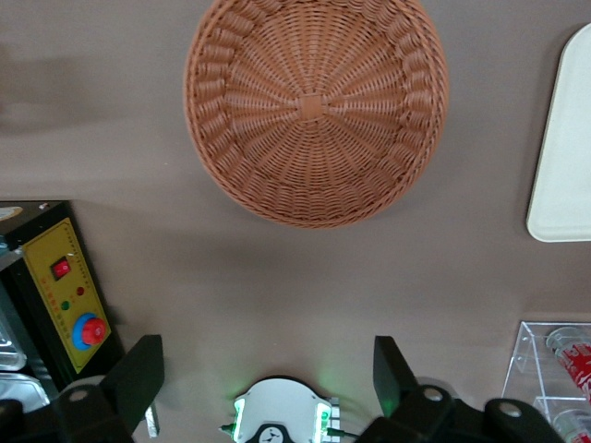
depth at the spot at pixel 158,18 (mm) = 423
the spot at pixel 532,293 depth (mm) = 535
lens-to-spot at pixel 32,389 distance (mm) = 575
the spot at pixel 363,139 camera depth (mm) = 448
